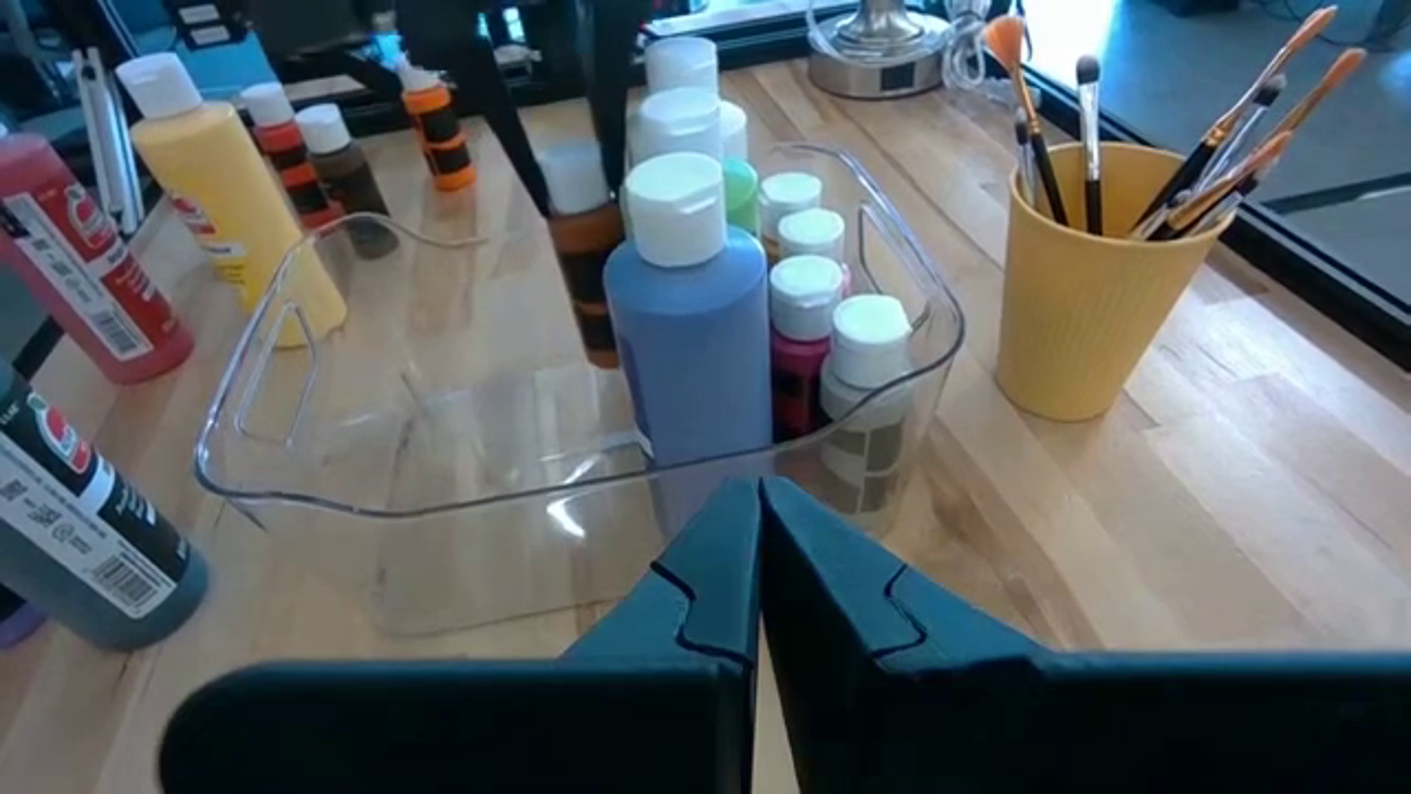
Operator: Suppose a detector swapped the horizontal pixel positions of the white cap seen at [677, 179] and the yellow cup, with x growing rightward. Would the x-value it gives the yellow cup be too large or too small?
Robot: too small
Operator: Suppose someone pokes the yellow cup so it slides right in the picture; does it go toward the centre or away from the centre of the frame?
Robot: away from the centre
